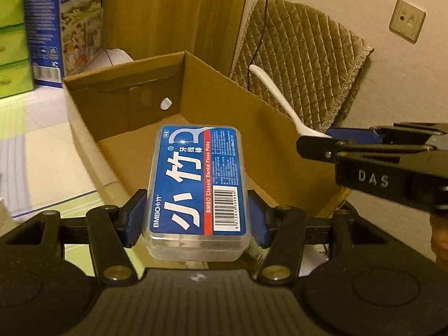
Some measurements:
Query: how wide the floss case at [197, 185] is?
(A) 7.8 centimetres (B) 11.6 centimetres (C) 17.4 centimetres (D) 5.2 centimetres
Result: (D) 5.2 centimetres
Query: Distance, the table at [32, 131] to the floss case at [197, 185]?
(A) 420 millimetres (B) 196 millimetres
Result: (A) 420 millimetres
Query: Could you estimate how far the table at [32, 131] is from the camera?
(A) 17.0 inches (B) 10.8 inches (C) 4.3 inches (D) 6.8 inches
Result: (A) 17.0 inches
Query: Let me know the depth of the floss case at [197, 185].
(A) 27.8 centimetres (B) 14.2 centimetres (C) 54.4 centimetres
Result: (B) 14.2 centimetres
